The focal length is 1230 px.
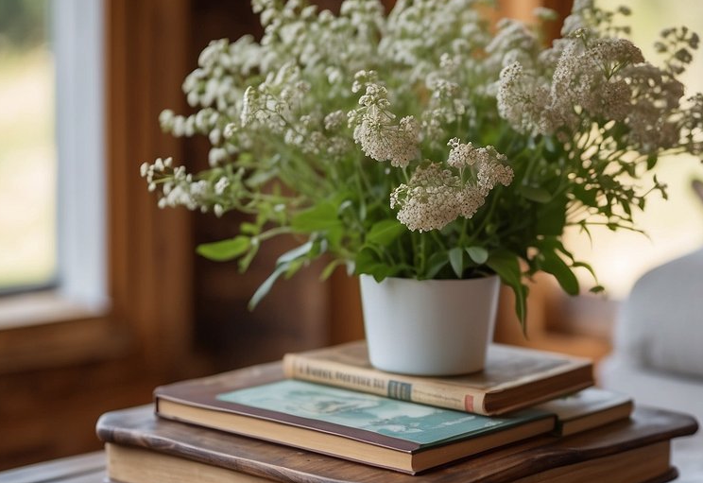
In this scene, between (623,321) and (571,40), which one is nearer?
(571,40)

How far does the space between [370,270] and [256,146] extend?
214mm

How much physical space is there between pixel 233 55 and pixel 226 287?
60.7 inches

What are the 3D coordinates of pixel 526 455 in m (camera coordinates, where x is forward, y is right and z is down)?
(1.17, 0.17, 0.21)

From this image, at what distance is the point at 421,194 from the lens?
3.66ft

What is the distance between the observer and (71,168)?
2.76 m

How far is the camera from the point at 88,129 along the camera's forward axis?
107 inches

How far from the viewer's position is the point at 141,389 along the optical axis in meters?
2.79

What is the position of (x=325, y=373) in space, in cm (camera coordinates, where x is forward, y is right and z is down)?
(135, -3, 15)

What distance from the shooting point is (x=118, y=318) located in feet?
9.00

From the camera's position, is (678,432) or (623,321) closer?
(678,432)

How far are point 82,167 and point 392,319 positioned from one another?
1.61m

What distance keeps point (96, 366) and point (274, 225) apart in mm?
536

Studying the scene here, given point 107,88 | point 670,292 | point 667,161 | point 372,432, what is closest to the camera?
point 372,432

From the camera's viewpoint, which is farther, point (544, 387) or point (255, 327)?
point (255, 327)

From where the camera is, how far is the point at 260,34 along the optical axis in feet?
9.29

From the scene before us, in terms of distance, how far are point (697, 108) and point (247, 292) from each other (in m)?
1.72

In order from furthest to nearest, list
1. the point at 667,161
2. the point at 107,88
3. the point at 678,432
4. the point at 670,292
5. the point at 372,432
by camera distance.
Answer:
the point at 667,161 > the point at 107,88 > the point at 670,292 > the point at 678,432 > the point at 372,432

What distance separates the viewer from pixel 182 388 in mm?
1334

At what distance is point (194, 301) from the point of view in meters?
2.94

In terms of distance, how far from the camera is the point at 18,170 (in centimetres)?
275

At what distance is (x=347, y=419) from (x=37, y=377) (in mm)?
1531

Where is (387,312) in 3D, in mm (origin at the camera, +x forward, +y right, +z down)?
(1291, 38, 75)
